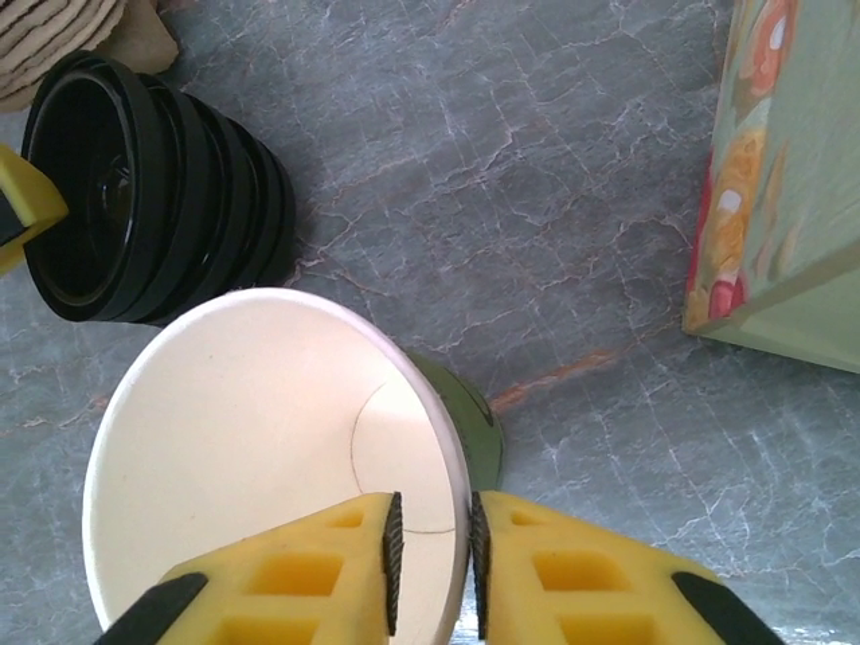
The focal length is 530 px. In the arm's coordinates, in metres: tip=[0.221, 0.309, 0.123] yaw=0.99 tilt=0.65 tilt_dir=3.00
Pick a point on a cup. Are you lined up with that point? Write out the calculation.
Cup: pixel (149, 188)
Going straight down, the gripper lands at: (527, 447)
Gap right in the image ≈ -0.103 m
Gap up in the image ≈ 0.084 m
Image right, in the arm's axes = (cos(yaw), sin(yaw)) = (cos(0.99), sin(0.99)) = (0.549, 0.836)
Image up, in the arm's axes = (-sin(yaw), cos(yaw)) = (-0.836, 0.549)
Move = gap right * image right + gap up * image up = -0.103 * (0.549, 0.836) + 0.084 * (-0.836, 0.549) = (-0.127, -0.040) m
New position = tip + move = (0.221, 0.309) + (-0.127, -0.040) = (0.094, 0.269) m
Distance to move = sqrt((-0.127)^2 + (-0.040)^2) = 0.133 m
Lined up (within 0.02 m)? 0.133 >= 0.02, so no
